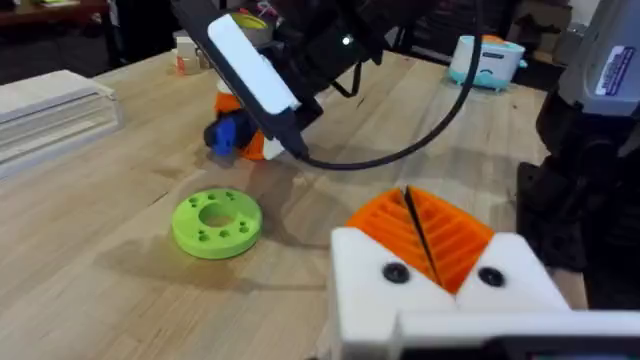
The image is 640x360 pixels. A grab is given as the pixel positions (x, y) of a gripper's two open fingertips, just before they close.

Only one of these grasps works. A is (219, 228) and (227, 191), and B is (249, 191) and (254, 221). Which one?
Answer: A

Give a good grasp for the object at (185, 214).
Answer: [[165, 238], [216, 225]]

